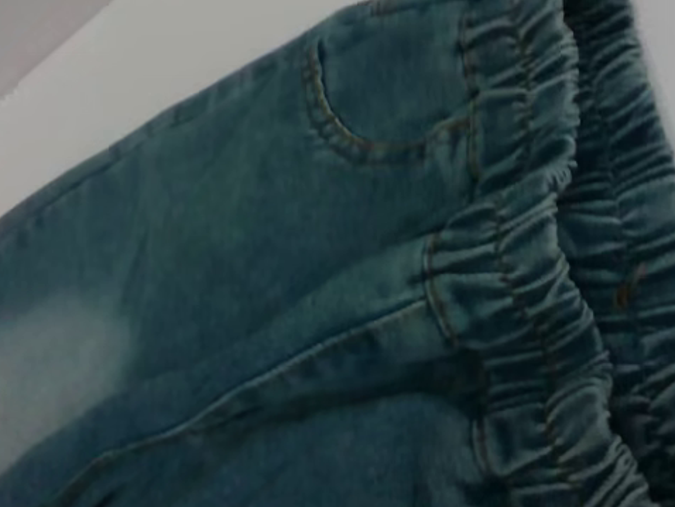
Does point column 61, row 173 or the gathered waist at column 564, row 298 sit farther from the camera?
point column 61, row 173
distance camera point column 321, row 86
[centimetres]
about 36.1 cm
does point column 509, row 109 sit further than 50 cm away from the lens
no
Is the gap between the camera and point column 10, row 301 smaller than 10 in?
no
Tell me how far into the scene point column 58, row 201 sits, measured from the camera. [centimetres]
about 48.3 cm
